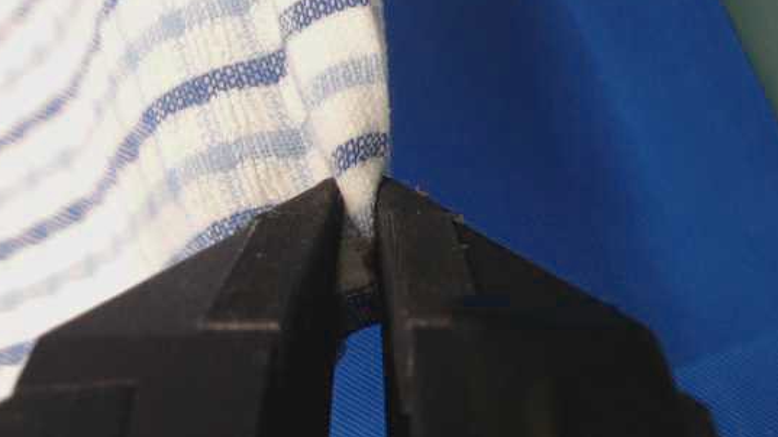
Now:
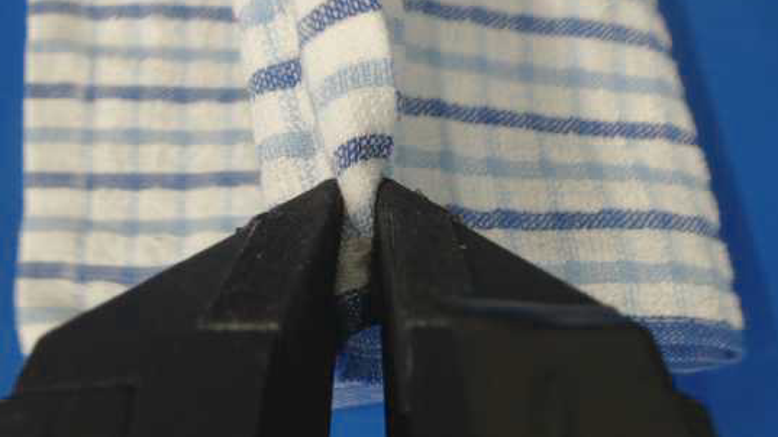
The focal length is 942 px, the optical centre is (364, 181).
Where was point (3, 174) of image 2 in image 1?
out of view
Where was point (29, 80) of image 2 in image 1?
out of view
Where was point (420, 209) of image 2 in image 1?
on the gripper
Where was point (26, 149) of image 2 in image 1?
out of view
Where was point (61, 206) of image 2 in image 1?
out of view
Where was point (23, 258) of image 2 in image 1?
out of view
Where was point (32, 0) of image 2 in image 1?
out of view
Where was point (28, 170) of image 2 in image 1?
out of view
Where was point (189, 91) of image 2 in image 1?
out of view
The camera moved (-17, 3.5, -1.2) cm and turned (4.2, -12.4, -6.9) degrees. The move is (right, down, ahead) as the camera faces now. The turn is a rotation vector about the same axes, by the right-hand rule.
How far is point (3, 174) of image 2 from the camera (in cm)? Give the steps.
Same point in image 1: out of view, so can't triangulate
Depth ≈ 26.5 cm
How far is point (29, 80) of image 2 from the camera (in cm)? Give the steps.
Same point in image 1: out of view, so can't triangulate
Depth ≈ 26.7 cm
